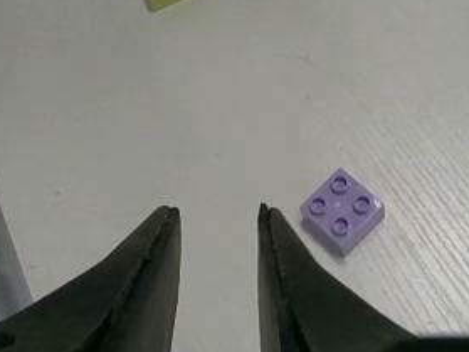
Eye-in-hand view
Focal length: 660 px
To fit around the small lavender studded brick, the fingers should spread 0.036 m.
